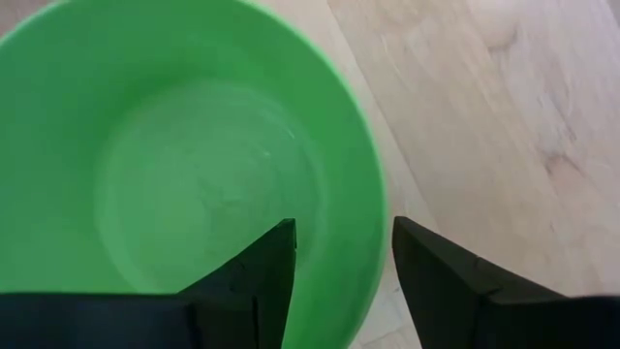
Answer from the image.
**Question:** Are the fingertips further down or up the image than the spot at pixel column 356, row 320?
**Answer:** up

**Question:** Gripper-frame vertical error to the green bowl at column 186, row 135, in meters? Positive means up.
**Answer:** 0.026

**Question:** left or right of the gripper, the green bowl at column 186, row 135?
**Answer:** left

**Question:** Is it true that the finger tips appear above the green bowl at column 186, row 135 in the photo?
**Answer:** no

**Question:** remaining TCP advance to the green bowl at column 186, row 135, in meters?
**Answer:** 0.033

